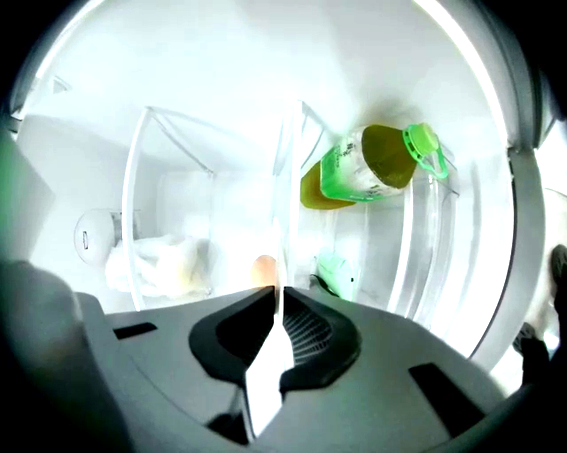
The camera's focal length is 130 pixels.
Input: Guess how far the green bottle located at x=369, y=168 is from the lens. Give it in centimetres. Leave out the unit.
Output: 12.5
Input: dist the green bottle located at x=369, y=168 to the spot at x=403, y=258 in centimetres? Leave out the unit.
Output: 13.9
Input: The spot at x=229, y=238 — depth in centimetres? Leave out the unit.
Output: 38.9
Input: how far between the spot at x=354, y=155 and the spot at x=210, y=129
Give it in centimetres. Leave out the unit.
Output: 21.1
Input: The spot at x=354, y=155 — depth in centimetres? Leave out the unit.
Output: 13.4
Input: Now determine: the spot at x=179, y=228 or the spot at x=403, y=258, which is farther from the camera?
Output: spot at x=179, y=228
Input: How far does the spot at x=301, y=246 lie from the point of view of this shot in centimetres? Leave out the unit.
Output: 41.1
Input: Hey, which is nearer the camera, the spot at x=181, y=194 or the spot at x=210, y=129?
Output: spot at x=210, y=129
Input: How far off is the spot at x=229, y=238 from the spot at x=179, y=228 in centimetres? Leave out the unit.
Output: 17.0
